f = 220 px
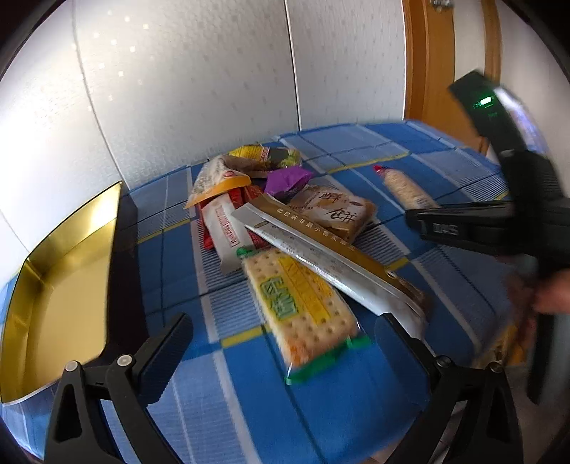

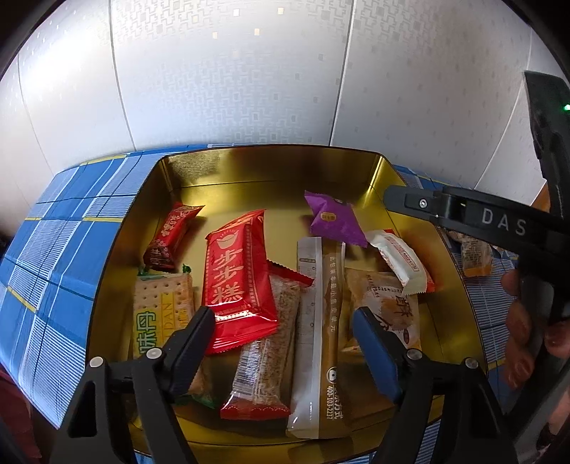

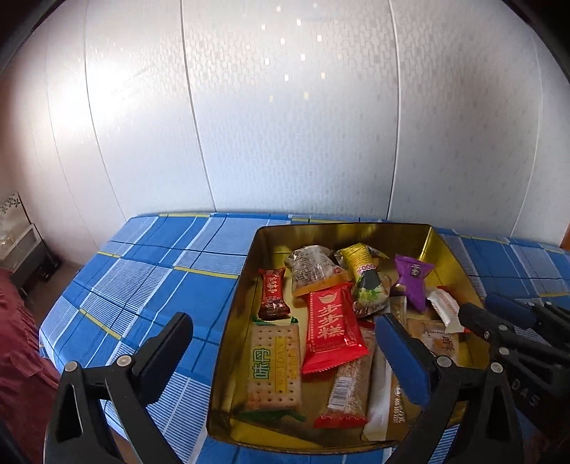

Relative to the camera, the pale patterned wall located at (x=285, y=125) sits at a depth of 34.8 centimetres.
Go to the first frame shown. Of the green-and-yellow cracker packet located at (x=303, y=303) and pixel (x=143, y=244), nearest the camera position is the green-and-yellow cracker packet located at (x=303, y=303).
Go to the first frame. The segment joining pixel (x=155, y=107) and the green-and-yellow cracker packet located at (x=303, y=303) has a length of 40.5 centimetres.
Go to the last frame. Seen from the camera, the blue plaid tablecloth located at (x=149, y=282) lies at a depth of 31.6 centimetres.
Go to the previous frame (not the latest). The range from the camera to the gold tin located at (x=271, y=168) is 24.8 centimetres.
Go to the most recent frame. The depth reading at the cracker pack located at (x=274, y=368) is 17.7 centimetres.
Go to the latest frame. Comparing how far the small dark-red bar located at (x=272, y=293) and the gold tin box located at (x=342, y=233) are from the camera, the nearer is the small dark-red bar.
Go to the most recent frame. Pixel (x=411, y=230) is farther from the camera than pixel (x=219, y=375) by 13.5 centimetres.
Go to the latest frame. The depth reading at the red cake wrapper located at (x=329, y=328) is 20.1 centimetres.
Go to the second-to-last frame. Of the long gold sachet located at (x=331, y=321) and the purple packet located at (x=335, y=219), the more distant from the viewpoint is the purple packet.
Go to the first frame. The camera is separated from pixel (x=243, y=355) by 13.5 centimetres.
